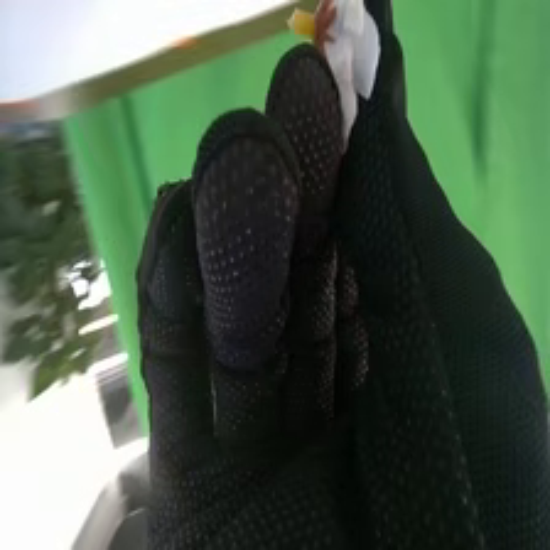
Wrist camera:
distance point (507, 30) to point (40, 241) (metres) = 3.12
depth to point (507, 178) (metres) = 1.10
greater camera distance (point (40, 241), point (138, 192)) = point (40, 241)
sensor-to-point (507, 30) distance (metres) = 1.00
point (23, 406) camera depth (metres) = 2.38
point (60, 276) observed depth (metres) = 2.46
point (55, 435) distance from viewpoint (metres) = 2.61
